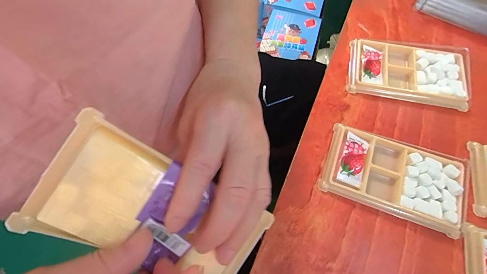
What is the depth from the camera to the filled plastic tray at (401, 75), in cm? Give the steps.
Edge pixels: (348, 70), (470, 81)
Actual size across the view ≈ 15.0 cm
Size in the image = √((470 - 348)² + (81 - 70)²) = 122 px
Focal length ≈ 250 px
Depth = focal length × actual size / size in the image = 250 × 15.0 / 122 = 30.7 cm
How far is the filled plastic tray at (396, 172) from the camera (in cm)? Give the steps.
Edge pixels: (325, 160), (464, 202)
Actual size across the view ≈ 15.3 cm
Size in the image = √((464 - 325)² + (202 - 160)²) = 145 px
Depth = focal length × actual size / size in the image = 250 × 15.3 / 145 = 26.4 cm
